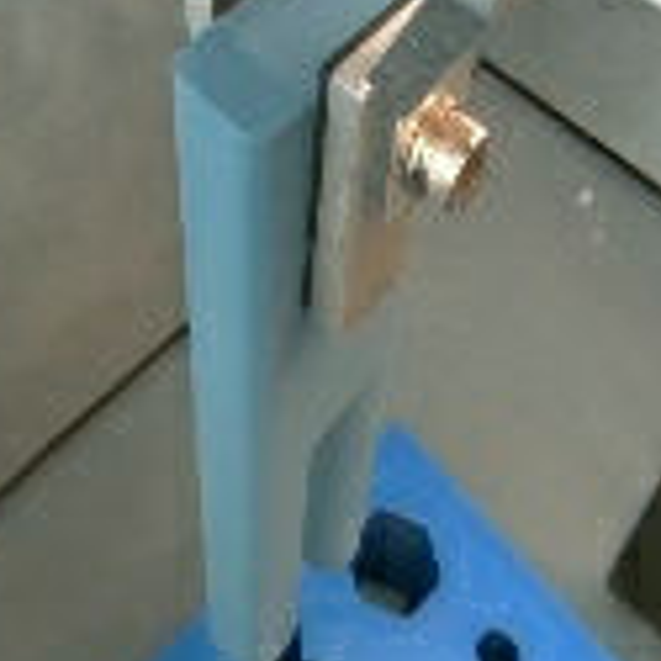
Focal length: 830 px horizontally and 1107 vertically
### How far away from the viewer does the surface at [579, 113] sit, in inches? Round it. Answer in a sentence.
Looking through the camera, the surface at [579, 113] is about 25 inches away.

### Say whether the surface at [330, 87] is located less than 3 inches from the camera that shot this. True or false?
False

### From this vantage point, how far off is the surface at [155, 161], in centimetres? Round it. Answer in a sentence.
From where the picture was taken, the surface at [155, 161] is about 49 centimetres away.

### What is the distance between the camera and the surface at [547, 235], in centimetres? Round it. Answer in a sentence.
The distance between the lens and the surface at [547, 235] is 58 centimetres.

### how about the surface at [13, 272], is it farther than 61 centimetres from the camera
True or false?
False

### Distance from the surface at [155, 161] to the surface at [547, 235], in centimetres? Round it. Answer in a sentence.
The vector from the surface at [547, 235] to the surface at [155, 161] has a length of 26 centimetres.

